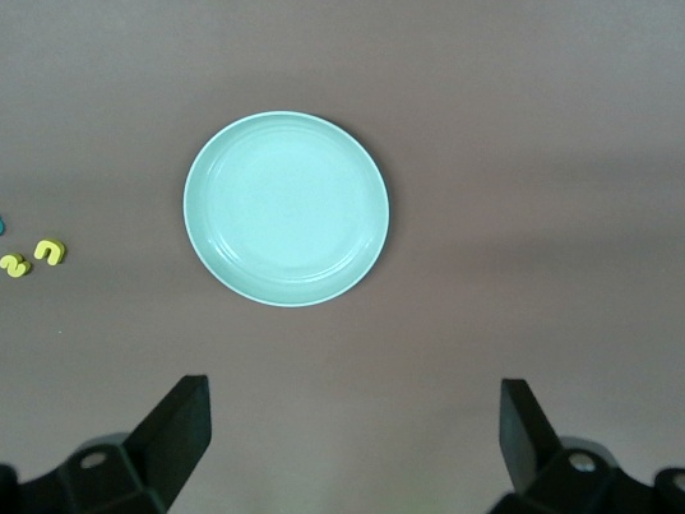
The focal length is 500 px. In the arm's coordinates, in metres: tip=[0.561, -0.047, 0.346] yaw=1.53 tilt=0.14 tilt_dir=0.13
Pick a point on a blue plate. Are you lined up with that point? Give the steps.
Blue plate: pixel (288, 202)
Going straight down, the gripper lands at: (369, 186)
Error right in the picture ≈ -0.081 m
Error up in the picture ≈ -0.016 m
Picture right, in the arm's axes = (cos(yaw), sin(yaw)) = (cos(1.53), sin(1.53)) = (0.041, 0.999)
Picture up, in the arm's axes = (-sin(yaw), cos(yaw)) = (-0.999, 0.041)
Move = error right × picture right + error up × picture up = -0.081 × (0.041, 0.999) + (-0.016) × (-0.999, 0.041) = (0.013, -0.082) m
Goal = tip + move = (0.561, -0.047) + (0.013, -0.082) = (0.574, -0.129) m
Length of the move = √(0.013² + (-0.082)²) = 0.083 m
Lined up (within 0.02 m)? 0.083 ≥ 0.02, so no
